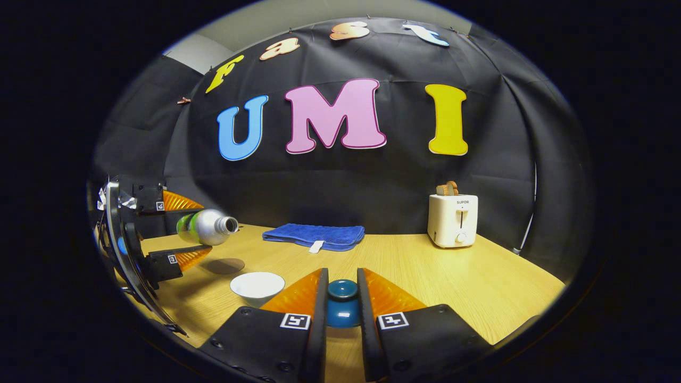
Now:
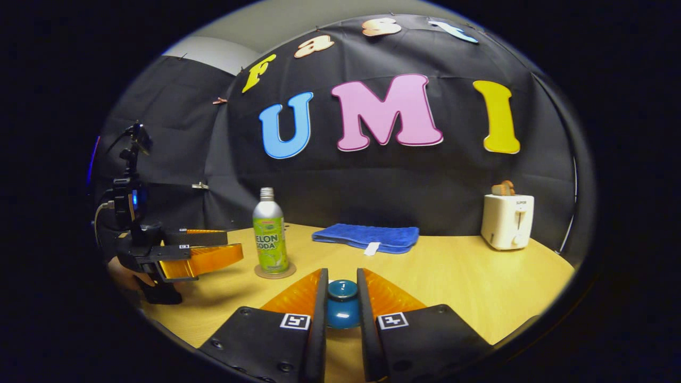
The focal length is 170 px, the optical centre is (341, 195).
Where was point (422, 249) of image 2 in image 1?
[365, 246]
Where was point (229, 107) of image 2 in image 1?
[191, 107]
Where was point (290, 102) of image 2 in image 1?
[246, 105]
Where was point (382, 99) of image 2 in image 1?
[331, 103]
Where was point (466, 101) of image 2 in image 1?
[415, 105]
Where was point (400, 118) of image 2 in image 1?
[346, 122]
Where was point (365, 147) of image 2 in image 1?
[311, 149]
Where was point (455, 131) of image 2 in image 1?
[401, 134]
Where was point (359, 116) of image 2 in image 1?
[308, 120]
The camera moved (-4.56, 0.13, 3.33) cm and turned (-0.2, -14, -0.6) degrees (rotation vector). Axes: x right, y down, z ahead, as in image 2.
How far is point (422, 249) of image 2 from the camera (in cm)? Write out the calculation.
In image 1: (365, 246)
Lens distortion: too large to triangulate
Depth ≈ 44.4 cm
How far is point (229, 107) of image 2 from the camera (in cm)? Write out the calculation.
In image 1: (191, 107)
Lens distortion: too large to triangulate
Depth ≈ 91.3 cm
